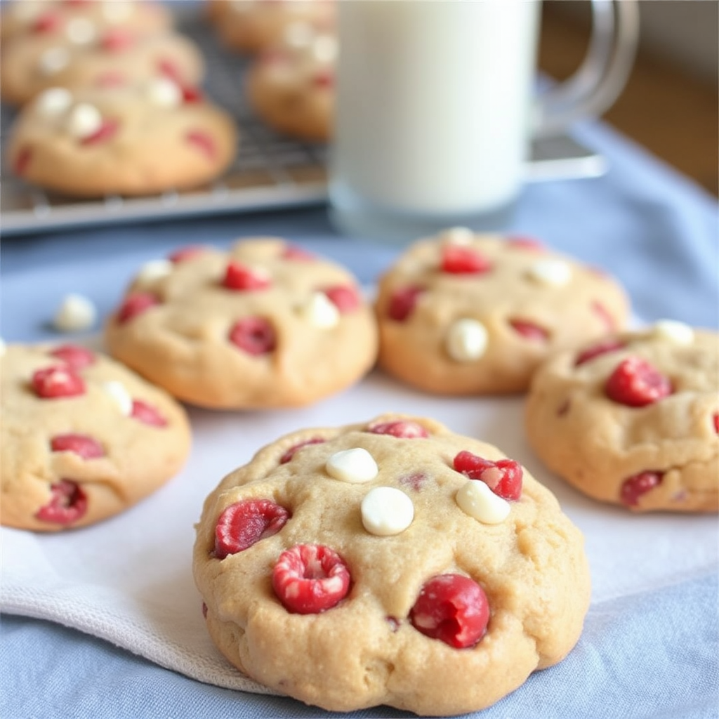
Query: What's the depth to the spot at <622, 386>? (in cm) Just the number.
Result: 37.6
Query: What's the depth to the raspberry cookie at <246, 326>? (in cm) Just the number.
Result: 40.4
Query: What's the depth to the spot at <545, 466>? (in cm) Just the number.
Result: 39.0
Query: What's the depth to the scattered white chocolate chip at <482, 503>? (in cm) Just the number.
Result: 32.1
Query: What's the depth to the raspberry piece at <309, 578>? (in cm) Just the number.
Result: 31.1
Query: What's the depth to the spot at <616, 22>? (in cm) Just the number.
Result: 50.1
